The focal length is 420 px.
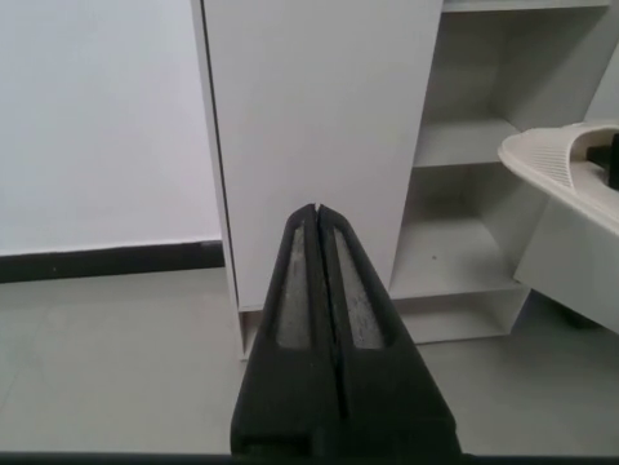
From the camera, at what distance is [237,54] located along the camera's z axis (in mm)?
377

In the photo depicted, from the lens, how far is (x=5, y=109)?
0.586 meters

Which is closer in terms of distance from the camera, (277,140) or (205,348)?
(277,140)

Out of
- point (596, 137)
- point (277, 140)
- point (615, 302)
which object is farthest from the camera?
point (615, 302)

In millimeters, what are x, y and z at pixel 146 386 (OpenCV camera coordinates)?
(-247, 233, 617)

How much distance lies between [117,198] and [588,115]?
2.195ft

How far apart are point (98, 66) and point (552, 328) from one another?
0.838 metres

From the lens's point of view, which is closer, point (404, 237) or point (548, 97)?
point (548, 97)

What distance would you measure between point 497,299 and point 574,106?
0.339 m

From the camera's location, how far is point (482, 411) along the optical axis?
62.9 centimetres

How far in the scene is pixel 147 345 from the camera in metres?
0.668

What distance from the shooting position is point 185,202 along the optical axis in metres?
0.717

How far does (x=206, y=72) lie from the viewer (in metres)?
0.380

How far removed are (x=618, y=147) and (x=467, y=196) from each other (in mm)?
470

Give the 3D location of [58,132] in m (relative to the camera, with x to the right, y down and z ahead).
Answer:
(-0.383, -0.153, 0.617)

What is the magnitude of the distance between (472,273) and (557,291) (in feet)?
0.370

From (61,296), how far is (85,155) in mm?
267

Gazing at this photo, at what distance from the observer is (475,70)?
2.150ft

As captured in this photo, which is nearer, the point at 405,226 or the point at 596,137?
the point at 596,137

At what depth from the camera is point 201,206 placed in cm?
72.6

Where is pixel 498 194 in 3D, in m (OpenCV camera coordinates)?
(0.291, -0.059, 0.673)

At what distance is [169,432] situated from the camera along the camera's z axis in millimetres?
571

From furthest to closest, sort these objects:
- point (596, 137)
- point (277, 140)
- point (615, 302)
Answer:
1. point (615, 302)
2. point (277, 140)
3. point (596, 137)
